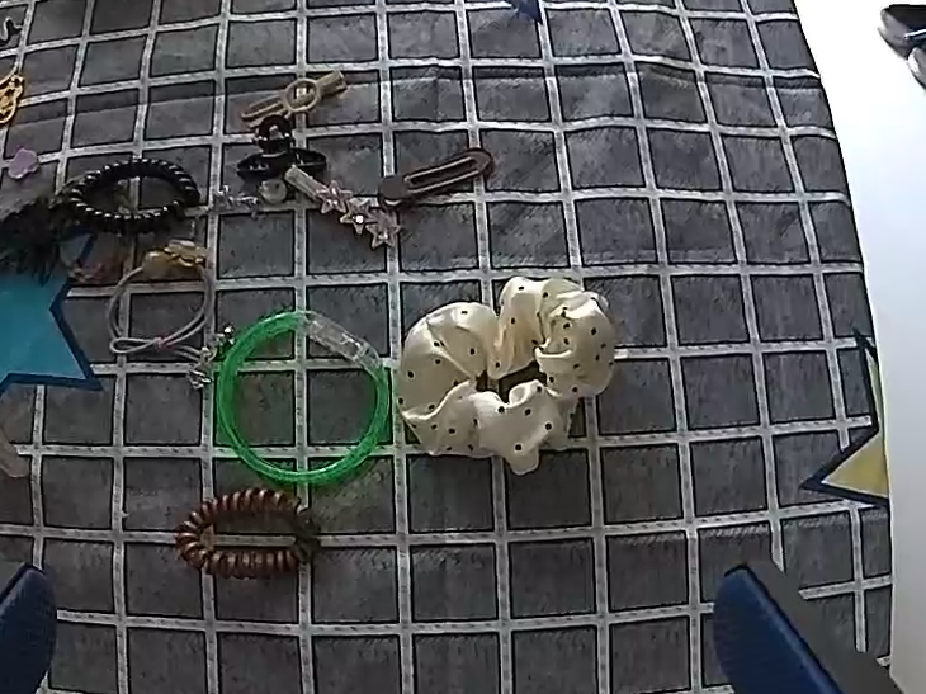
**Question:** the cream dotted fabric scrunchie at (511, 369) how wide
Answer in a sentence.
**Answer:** For the cream dotted fabric scrunchie at (511, 369), the width is 8.6 cm.

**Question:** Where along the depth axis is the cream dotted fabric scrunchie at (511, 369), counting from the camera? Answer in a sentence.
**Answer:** From where the picture was taken, the cream dotted fabric scrunchie at (511, 369) is about 33.0 cm away.

